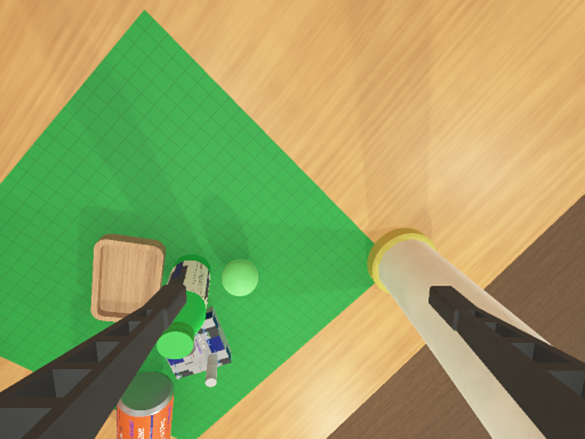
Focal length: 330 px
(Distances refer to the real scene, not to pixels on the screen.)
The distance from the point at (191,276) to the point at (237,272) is 2 in.
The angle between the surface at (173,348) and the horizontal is 0 deg.
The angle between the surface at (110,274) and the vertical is 90 deg.
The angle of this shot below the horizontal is 66 deg.
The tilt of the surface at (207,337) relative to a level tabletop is 1 deg.
